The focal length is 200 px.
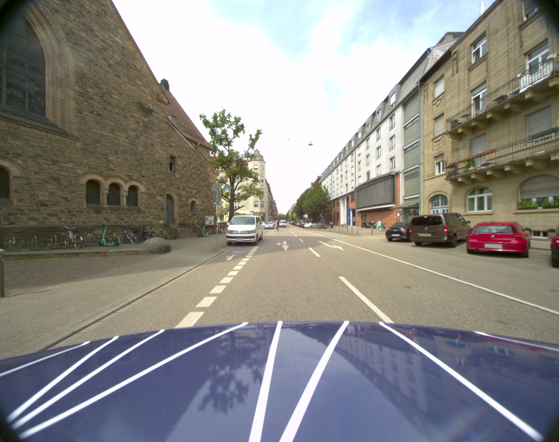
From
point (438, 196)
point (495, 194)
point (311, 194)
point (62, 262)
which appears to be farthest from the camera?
point (311, 194)

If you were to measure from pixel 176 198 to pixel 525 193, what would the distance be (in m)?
24.2

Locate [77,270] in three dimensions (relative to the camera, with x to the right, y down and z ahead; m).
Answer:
(-6.61, 1.55, 6.39)

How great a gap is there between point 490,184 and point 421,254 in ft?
29.0

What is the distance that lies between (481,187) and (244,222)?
1717 cm

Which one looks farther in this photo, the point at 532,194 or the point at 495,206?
the point at 495,206

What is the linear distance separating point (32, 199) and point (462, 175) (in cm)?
2544

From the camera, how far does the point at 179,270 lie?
669 centimetres

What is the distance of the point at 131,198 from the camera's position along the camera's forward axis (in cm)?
1335

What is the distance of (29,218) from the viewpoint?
911 cm

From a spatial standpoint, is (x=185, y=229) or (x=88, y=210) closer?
(x=88, y=210)

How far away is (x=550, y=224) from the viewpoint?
34.1 feet

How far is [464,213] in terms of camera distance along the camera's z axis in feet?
50.0

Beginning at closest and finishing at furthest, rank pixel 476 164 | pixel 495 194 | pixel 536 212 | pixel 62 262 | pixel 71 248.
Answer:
pixel 62 262
pixel 71 248
pixel 536 212
pixel 495 194
pixel 476 164

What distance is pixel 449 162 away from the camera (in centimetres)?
1700

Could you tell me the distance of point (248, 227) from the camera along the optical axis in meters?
12.2

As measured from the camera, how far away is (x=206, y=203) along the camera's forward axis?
2024 cm

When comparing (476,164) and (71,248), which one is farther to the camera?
(476,164)

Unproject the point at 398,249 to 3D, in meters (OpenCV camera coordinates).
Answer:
(7.03, 1.55, 11.73)

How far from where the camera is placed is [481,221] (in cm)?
1393

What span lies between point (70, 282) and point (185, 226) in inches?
472

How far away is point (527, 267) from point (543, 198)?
24.9 ft

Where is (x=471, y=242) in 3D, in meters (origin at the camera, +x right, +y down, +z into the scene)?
(8.26, 0.82, 8.50)
